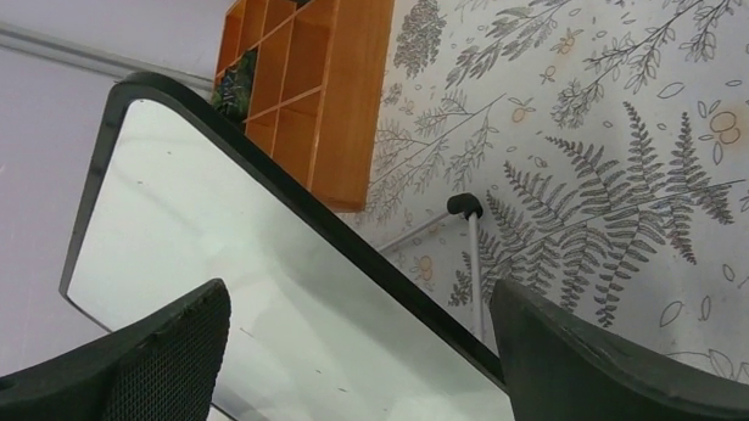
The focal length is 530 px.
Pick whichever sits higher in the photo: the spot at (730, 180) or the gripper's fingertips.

The spot at (730, 180) is higher in the photo.

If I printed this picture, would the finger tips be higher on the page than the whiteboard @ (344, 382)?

Yes.

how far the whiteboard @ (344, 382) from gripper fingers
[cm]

My estimate: 7.9 cm.

